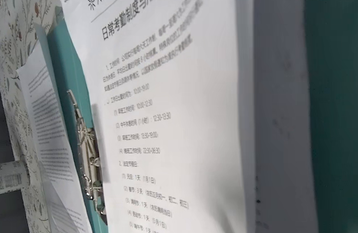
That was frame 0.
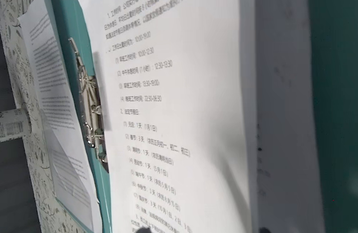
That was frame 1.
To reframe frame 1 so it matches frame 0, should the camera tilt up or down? up
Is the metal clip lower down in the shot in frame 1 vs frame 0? no
